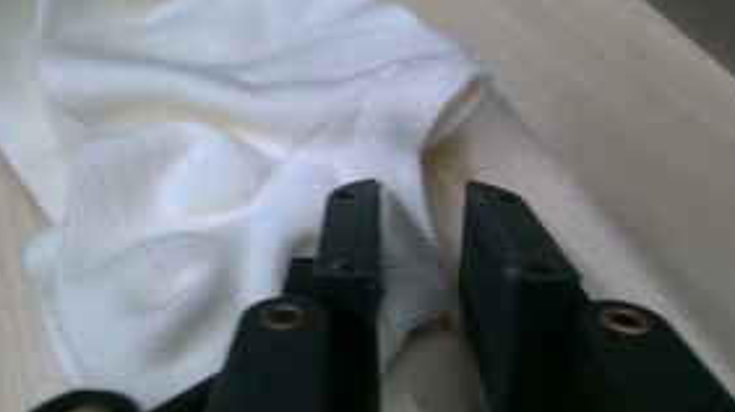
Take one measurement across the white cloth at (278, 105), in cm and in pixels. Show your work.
Actual size ≈ 10.6 cm
Endpoints: (32, 193), (452, 44)
Size in pixels = √((452 - 32)² + (193 - 44)²) = 446 px
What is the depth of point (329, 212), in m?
0.08
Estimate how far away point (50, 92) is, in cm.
12.9
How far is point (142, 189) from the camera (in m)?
0.10
